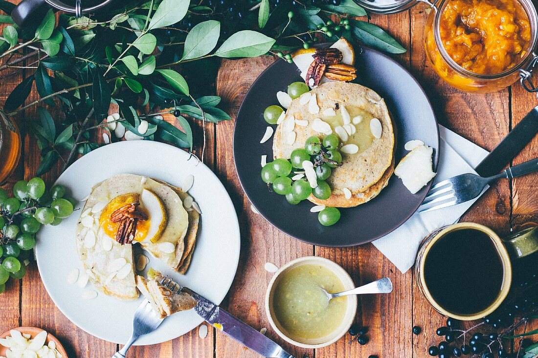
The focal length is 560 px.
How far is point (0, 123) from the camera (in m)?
0.54
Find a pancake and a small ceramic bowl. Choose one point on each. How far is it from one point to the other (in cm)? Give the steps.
Pancake: pixel (370, 148), depth ≈ 56.2 cm
Small ceramic bowl: pixel (348, 311), depth ≈ 56.8 cm
Difference in the image plane ≈ 16.9 cm
Depth difference = 56.8 - 56.2 = 0.6 cm
Straight-line distance = √(difference in the image plane² + depth difference²) = √(16.9² + 0.6²) = 16.9 cm
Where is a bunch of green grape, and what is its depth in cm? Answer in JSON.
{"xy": [302, 186], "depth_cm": 54.2}
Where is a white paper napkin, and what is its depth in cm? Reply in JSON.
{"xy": [437, 218], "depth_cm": 59.0}
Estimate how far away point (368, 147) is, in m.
0.56
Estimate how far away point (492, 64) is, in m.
0.54
